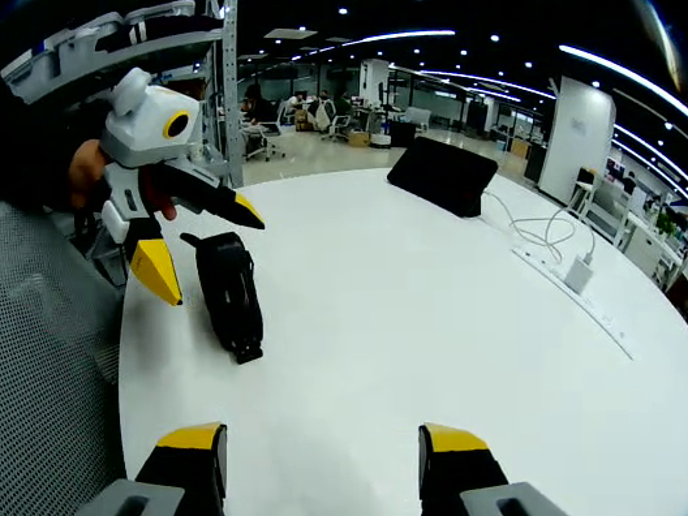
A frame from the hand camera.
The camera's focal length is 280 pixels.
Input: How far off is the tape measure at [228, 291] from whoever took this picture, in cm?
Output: around 22.1 cm
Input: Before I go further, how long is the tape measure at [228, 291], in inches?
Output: around 4.5 in
